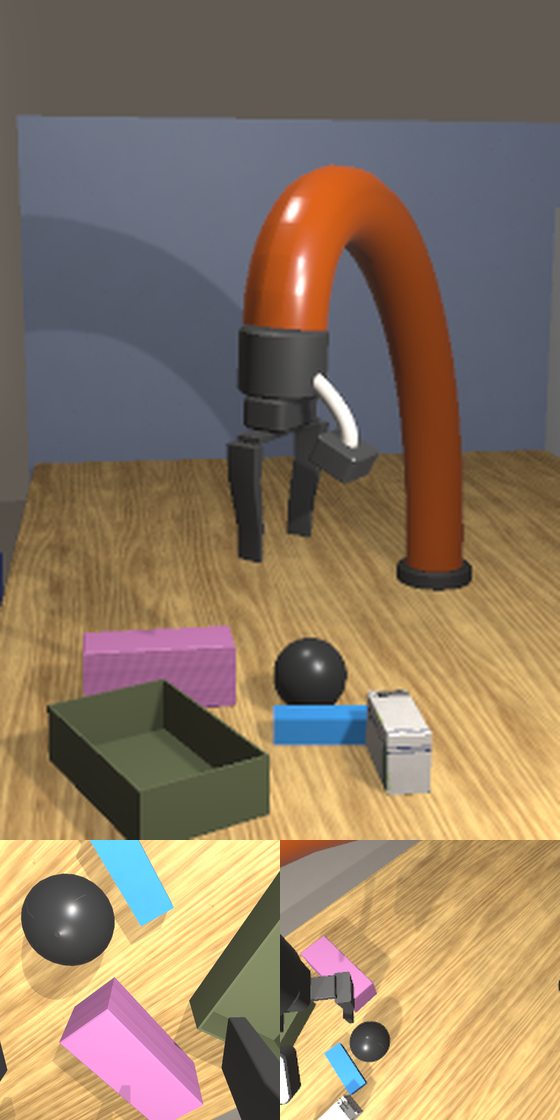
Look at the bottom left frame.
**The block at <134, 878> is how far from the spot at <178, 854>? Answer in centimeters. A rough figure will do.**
About 4 centimeters.

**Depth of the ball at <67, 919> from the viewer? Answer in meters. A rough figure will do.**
About 0.18 meters.

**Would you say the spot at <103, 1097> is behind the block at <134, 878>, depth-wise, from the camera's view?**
Yes.

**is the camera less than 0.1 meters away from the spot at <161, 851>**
No.

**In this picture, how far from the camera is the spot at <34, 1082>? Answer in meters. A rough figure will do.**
About 0.33 meters.

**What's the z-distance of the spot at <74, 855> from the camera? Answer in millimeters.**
About 220 millimeters.

